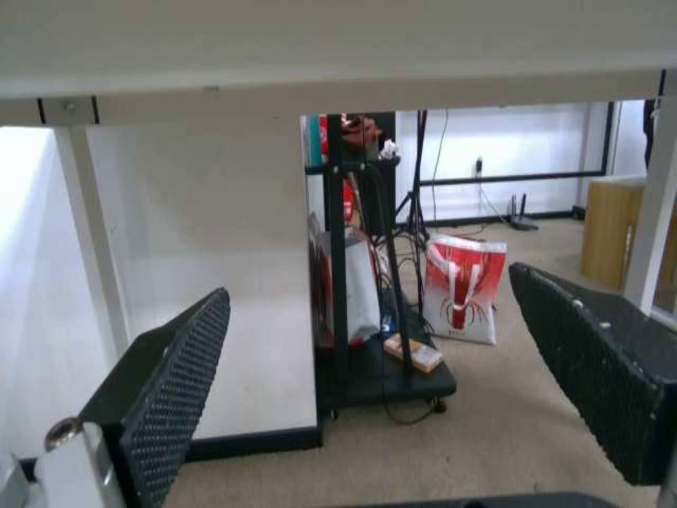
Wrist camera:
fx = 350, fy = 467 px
Out of the black rack near column 360, row 376 and the red-white bag near column 464, row 269, which one is the farther away?
red-white bag
I'd like to know the width of the red-white bag near column 464, row 269. [inches] Just the number.
10.4
